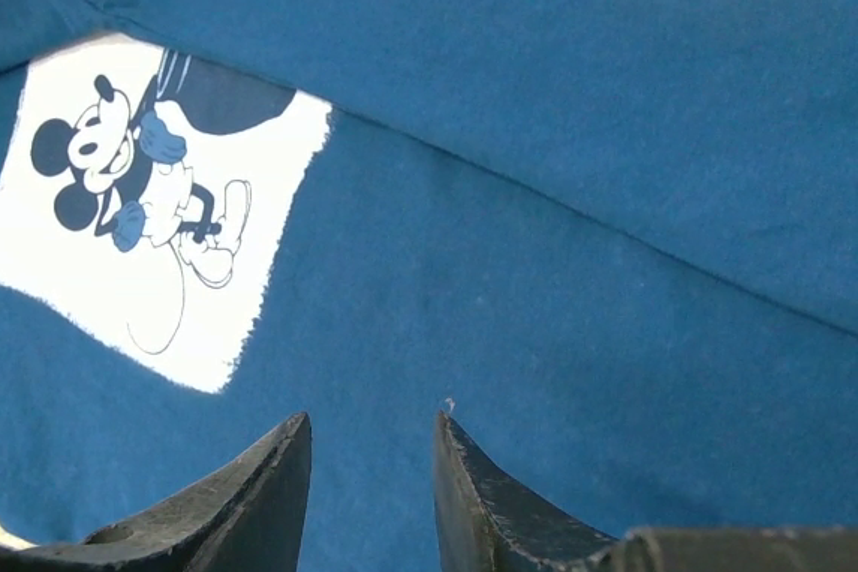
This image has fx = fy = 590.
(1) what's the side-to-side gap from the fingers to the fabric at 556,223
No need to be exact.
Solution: Right 6 centimeters
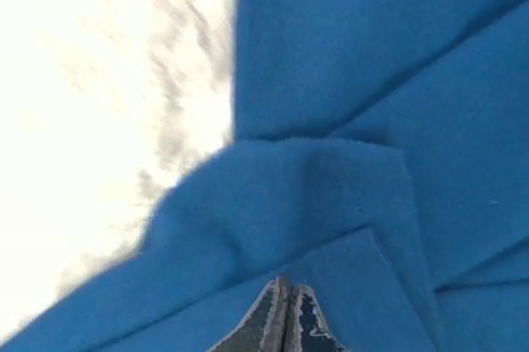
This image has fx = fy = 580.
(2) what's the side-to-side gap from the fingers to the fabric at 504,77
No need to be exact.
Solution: Right 7 centimeters
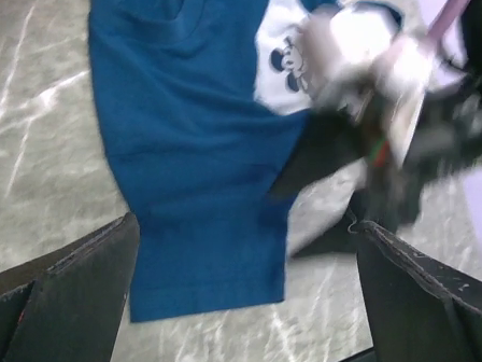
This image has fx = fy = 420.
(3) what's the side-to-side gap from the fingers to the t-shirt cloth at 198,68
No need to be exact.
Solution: Left 6 centimeters
